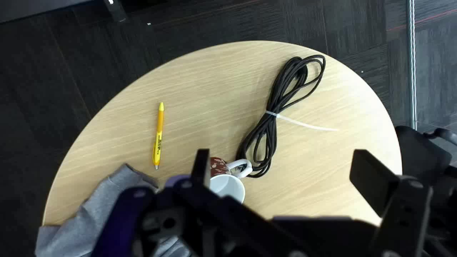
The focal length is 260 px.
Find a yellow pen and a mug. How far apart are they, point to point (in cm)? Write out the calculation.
Yellow pen: pixel (157, 145), depth ≈ 52.6 cm
Mug: pixel (226, 184), depth ≈ 55.2 cm
Offset in the image plane ≈ 16.0 cm
Depth offset = 55.2 - 52.6 = 2.6 cm
Straight-line distance = √(offset in the image plane² + depth offset²) = √(16.0² + 2.6²) = 16.2 cm
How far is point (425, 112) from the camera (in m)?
1.712
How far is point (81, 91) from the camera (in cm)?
105.2
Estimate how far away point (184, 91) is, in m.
0.519
